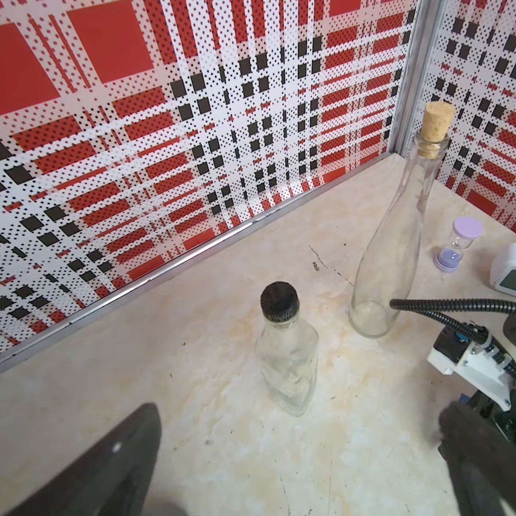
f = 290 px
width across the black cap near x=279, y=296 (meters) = 0.028
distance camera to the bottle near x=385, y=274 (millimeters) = 360
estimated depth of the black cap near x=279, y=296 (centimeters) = 21.7
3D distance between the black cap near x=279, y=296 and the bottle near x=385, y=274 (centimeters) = 18.8
